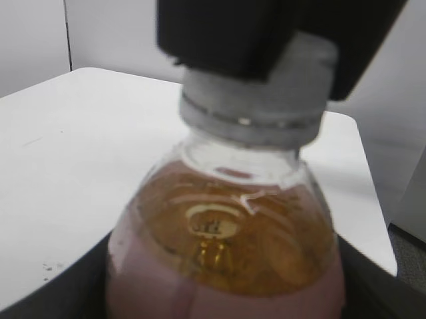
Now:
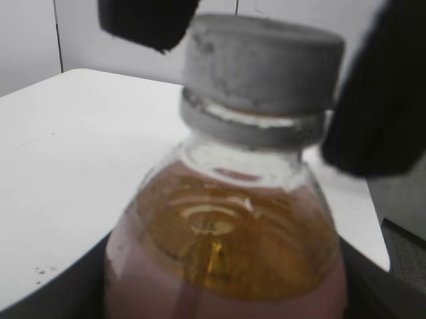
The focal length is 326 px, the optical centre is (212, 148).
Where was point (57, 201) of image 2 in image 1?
[64, 197]
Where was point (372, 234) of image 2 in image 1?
[378, 238]
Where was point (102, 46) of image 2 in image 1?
[111, 45]
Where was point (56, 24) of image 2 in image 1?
[66, 22]
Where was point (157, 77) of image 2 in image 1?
[165, 76]
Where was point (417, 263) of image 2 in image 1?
[422, 269]
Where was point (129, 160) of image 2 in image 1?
[136, 158]
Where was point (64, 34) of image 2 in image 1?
[74, 32]
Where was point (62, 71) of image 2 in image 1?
[71, 69]
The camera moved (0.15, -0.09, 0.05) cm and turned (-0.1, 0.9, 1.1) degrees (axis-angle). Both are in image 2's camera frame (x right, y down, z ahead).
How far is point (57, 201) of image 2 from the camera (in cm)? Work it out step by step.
Match in image 1: (64, 197)
Lens distortion: small
With the camera's turn undone = (64, 197) rotated by (0.1, -0.9, -1.1) degrees = (59, 200)
Shift in x = 59 - 57 = 2 px, too small to triangulate
Estimated depth ~ 31.6 cm
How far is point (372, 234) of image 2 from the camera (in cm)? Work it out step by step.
Match in image 1: (378, 238)
Lens distortion: small
With the camera's turn undone = (378, 238) rotated by (0.1, -0.9, -1.1) degrees = (373, 234)
Shift in x = 373 - 372 = 1 px, too small to triangulate
Estimated depth ~ 32.0 cm
